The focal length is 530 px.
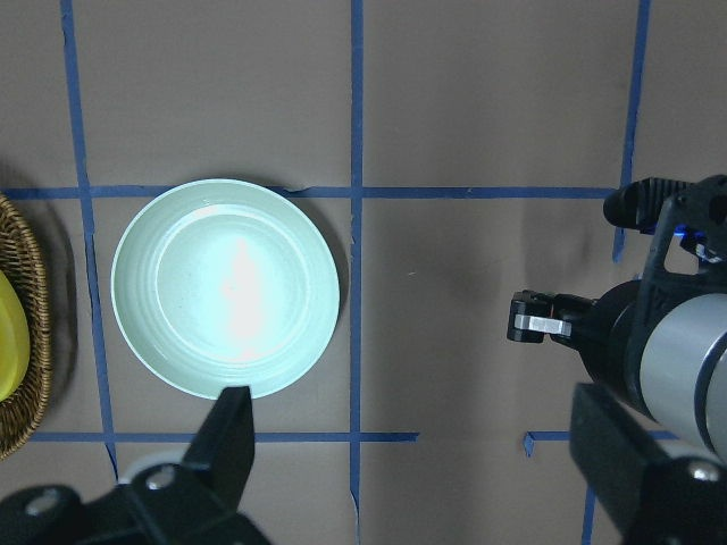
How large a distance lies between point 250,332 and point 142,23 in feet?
0.898

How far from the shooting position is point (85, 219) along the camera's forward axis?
0.466 metres

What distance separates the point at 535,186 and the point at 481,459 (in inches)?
10.52

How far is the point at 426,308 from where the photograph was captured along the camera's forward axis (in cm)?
48.7

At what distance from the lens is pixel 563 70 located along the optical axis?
17.57 inches

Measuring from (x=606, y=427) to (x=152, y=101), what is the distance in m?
0.439

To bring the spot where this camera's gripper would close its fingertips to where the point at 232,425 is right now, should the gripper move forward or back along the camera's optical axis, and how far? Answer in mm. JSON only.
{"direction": "back", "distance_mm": 35}

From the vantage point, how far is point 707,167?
46.6 centimetres

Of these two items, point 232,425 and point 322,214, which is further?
point 322,214

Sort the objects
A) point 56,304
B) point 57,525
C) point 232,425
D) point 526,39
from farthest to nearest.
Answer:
point 56,304 > point 526,39 > point 232,425 > point 57,525

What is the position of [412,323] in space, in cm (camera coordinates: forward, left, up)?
(49.0, -3.7, -4.9)

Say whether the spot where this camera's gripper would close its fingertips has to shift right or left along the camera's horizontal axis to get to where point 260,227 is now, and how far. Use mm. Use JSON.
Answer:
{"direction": "left", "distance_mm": 108}

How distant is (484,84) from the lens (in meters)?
0.447

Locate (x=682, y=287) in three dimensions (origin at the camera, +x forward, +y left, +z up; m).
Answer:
(0.256, -0.149, -0.008)

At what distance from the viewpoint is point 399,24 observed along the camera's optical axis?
0.436 metres

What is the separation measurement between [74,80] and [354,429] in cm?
39.5

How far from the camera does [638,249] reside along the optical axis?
479 mm

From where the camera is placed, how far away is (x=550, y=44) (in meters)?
0.442

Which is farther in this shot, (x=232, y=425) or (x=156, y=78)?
(x=156, y=78)

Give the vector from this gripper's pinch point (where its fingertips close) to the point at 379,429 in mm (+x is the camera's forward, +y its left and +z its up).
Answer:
(353, 4, -115)

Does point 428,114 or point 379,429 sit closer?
point 428,114

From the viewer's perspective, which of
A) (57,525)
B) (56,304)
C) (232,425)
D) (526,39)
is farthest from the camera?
(56,304)

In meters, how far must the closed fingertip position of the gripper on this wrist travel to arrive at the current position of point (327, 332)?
0.313

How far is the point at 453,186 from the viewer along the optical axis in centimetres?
46.5

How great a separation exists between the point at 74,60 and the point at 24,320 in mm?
225

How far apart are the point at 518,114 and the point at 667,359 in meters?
0.276

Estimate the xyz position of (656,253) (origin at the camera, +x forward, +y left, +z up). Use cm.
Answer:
(26.1, -13.9, 0.8)
